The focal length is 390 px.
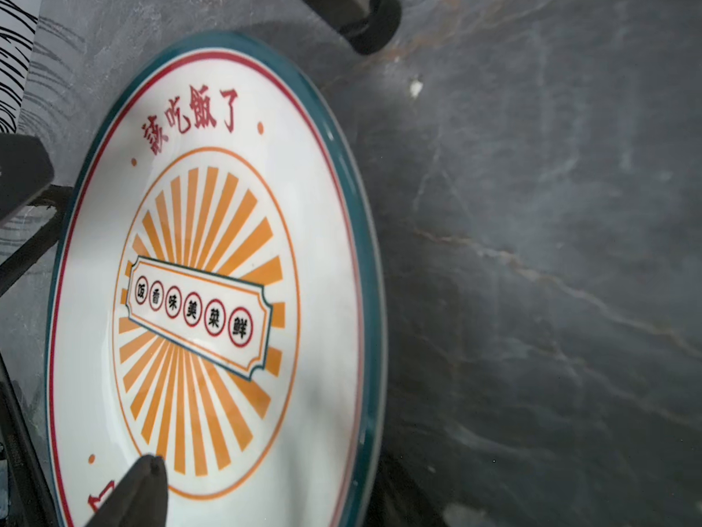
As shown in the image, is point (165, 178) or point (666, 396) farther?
point (165, 178)

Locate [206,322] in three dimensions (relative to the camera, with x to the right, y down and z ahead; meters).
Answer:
(-0.052, 0.020, 0.131)

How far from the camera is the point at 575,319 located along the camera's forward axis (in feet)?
0.283

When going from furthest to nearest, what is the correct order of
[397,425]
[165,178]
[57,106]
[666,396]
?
[57,106] > [165,178] > [397,425] > [666,396]

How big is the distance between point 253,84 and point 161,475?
0.332 ft

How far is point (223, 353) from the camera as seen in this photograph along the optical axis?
12.6 centimetres

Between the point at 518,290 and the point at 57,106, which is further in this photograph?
the point at 57,106

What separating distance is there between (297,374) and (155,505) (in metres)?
0.044

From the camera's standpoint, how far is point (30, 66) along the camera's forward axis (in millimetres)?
347

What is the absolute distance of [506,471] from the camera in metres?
0.090

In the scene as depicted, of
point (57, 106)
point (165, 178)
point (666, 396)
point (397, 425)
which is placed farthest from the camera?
point (57, 106)

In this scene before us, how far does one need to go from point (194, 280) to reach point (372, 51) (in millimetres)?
93

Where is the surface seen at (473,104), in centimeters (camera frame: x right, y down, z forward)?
(2.7, -3.6, 10.0)

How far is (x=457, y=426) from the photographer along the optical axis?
95 millimetres

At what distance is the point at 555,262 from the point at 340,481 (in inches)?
2.43

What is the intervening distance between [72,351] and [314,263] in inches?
6.01

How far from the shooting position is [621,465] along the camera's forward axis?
81 mm

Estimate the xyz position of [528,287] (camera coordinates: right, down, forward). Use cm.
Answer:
(3.5, 0.4, 9.1)

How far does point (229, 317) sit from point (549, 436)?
3.46 inches

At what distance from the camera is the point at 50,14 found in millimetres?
321

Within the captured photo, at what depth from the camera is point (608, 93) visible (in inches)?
3.42

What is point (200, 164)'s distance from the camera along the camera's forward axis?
0.135 metres

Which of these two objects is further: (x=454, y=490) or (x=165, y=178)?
(x=165, y=178)
